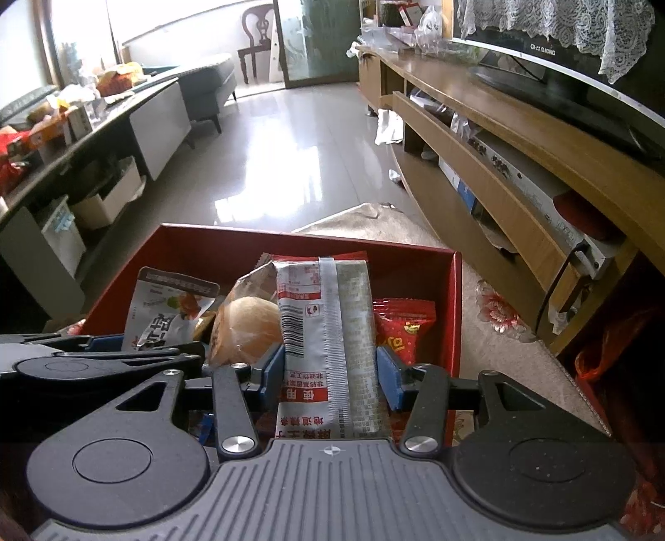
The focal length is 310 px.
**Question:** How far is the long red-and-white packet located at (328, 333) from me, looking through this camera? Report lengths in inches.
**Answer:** Somewhere near 5.6 in.

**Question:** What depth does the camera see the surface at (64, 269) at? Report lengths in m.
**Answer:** Estimated at 0.482 m.

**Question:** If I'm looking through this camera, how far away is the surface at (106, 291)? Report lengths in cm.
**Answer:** Estimated at 22.5 cm.

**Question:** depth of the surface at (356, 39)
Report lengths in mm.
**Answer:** About 2028 mm.

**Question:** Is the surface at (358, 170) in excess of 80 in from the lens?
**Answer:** no

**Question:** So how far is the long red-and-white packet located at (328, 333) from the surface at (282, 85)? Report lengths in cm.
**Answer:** 280.4 cm or so.

